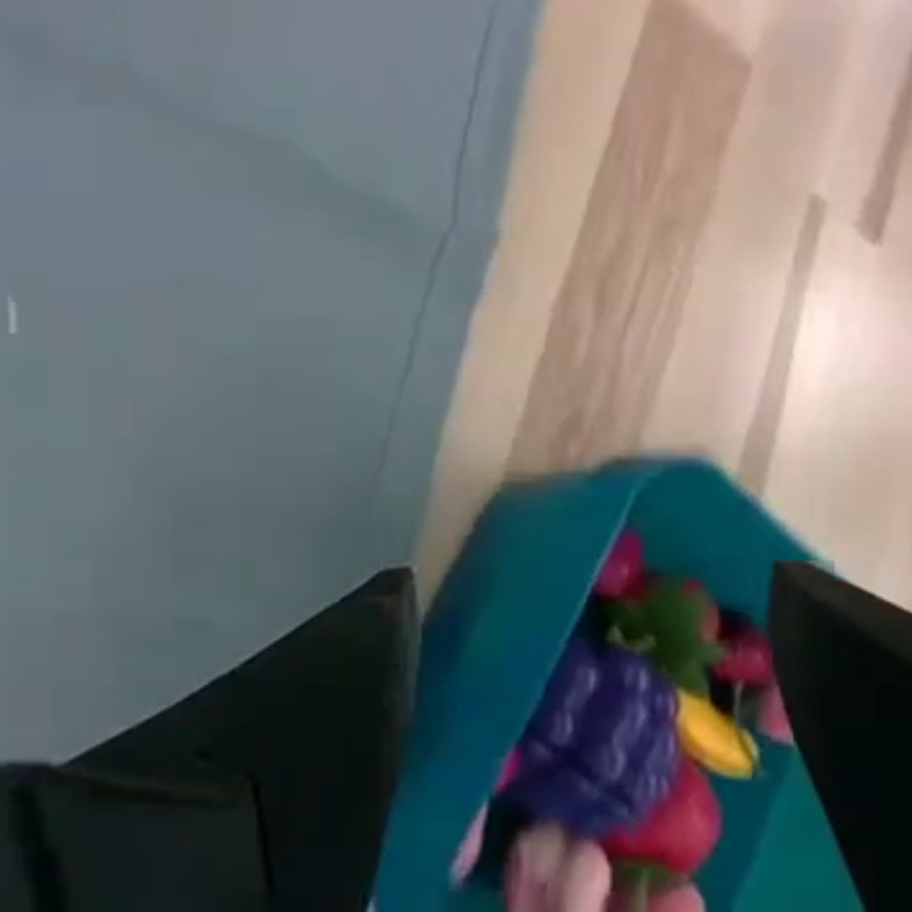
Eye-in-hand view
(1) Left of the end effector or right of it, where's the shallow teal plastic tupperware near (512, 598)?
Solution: Left, judging by the image.
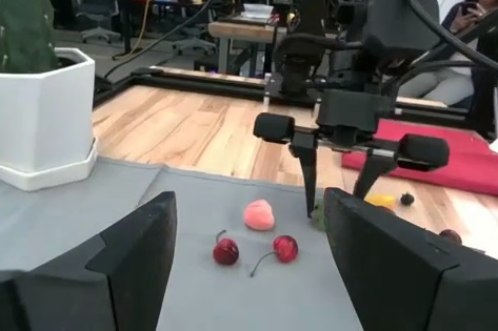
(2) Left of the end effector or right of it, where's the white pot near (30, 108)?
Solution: Left, judging by the image.
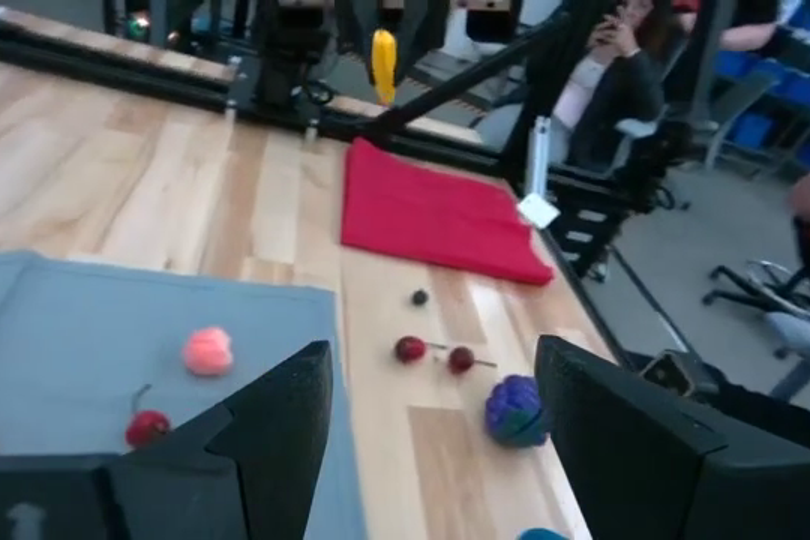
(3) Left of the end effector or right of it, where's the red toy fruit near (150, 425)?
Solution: Left, judging by the image.
